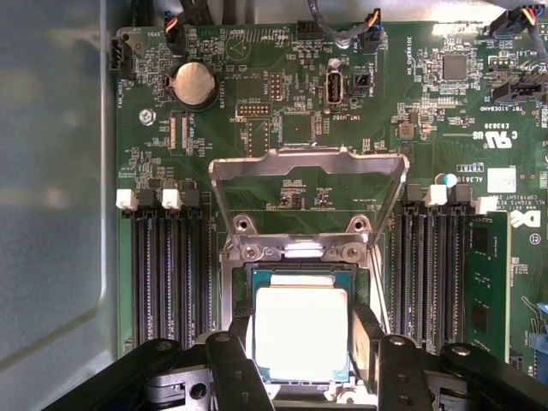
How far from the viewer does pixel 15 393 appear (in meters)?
0.108

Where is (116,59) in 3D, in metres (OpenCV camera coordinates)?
(-0.074, -0.070, 0.156)

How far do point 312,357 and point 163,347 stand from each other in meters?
0.076

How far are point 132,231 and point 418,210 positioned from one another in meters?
0.132

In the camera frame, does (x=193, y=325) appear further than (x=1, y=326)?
Yes

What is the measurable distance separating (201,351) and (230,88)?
11.7 cm

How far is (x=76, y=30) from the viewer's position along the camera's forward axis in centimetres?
13.8

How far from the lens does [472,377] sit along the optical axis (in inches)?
3.61

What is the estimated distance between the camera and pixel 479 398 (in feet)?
0.301

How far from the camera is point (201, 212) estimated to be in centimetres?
16.0

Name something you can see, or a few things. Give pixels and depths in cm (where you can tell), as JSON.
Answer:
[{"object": "cpu cover", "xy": [307, 163]}, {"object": "circuit board", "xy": [214, 121], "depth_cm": 16.2}, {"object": "glossy square cpu", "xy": [300, 343], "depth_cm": 15.3}]

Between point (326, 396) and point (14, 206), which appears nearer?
point (14, 206)

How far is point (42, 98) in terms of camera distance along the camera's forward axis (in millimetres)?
119

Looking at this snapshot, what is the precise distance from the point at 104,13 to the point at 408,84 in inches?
5.77

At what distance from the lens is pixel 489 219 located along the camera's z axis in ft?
0.452

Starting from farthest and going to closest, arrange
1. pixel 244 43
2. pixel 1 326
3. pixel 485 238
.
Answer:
pixel 244 43 > pixel 485 238 > pixel 1 326

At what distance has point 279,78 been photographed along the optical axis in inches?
6.32

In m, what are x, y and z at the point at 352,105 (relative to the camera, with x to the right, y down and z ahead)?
(0.037, -0.049, 0.159)
